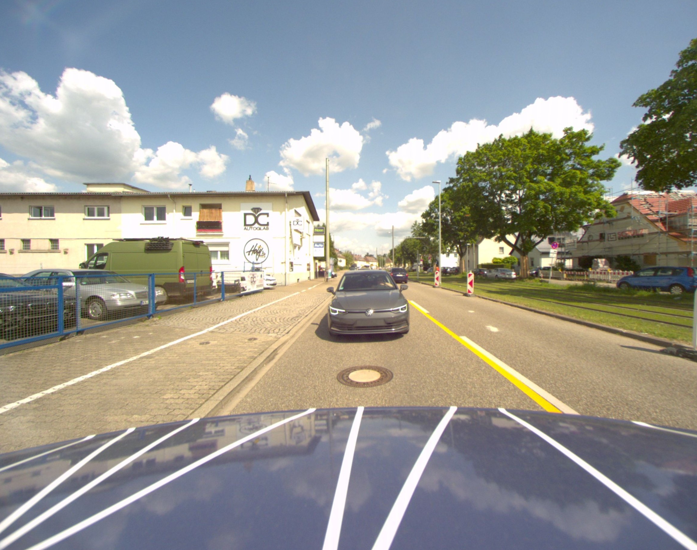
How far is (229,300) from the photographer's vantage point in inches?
522

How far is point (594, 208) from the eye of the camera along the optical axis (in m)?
22.0

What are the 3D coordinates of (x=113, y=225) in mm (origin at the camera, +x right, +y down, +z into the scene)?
(-18421, -3902, 22448)

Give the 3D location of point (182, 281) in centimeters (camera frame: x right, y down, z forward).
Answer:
(-537, 19, 917)

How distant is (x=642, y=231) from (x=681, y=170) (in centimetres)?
2167

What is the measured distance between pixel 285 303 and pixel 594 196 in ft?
80.8

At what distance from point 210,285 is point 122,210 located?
16303mm

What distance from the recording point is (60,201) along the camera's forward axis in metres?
22.6

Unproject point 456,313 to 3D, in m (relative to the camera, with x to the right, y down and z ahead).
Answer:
(3.66, 1.30, 9.15)

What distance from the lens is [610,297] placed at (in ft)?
44.4

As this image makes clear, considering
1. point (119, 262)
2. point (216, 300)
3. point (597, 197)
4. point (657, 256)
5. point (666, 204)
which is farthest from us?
point (666, 204)

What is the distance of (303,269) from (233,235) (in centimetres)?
701

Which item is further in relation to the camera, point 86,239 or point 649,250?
point 649,250

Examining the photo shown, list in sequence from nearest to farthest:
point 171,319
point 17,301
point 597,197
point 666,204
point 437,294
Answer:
point 17,301 → point 171,319 → point 437,294 → point 597,197 → point 666,204

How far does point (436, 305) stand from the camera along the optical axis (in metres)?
10.9

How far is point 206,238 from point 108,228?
7.82 m

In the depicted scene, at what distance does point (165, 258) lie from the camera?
1059cm

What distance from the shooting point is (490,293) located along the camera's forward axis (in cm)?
1576

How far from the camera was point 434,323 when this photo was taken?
751cm

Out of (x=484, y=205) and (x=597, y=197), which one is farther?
(x=484, y=205)

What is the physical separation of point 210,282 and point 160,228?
13672 mm

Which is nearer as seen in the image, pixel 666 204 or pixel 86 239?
pixel 86 239

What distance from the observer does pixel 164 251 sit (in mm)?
10498
